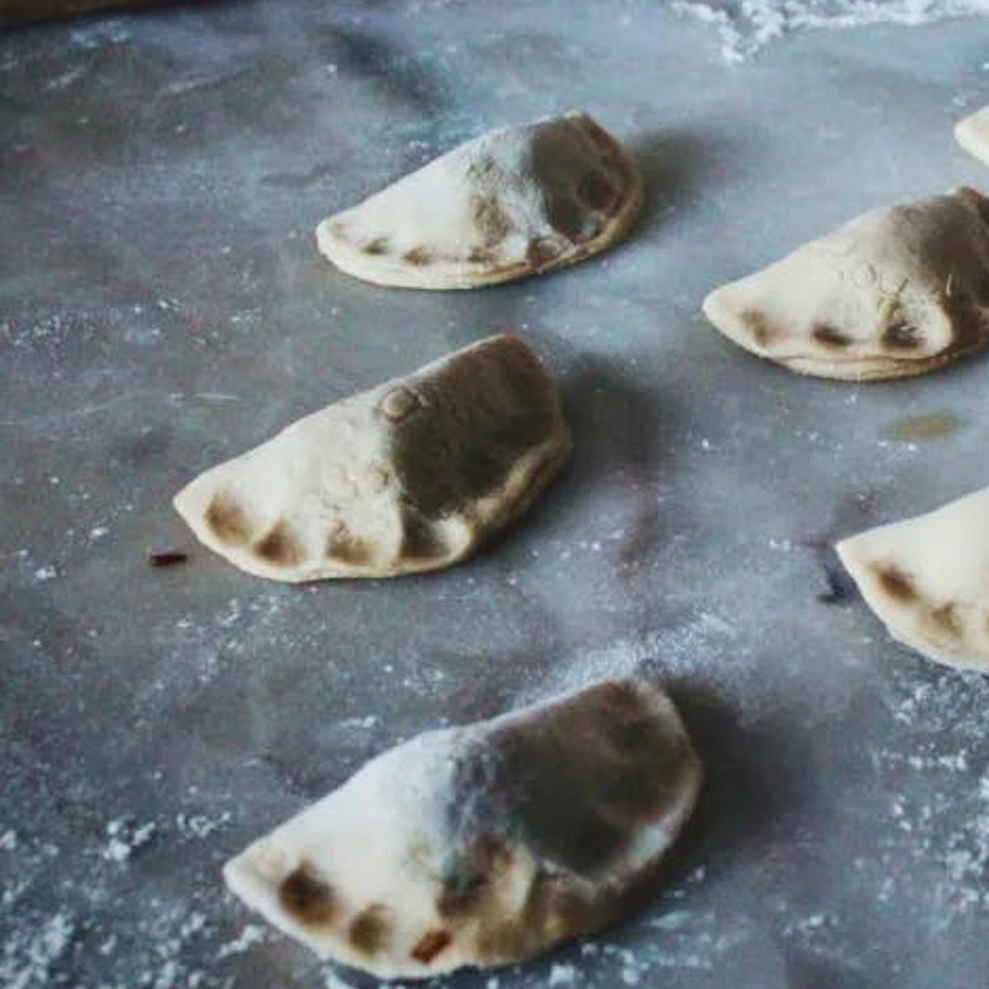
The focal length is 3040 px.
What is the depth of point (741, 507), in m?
0.64
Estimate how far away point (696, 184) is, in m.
0.73
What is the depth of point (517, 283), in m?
0.70
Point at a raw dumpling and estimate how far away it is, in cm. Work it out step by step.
Position in the image: (483, 836)
Endpoints: (256, 912), (696, 760)
Apparent span = sqrt((696 - 256)**2 + (912 - 760)**2) = 466 px
Actual span ~ 8.6 cm
Distance = focal length * actual span / apparent span = 3040 * 8.6 / 466 = 56.1 cm
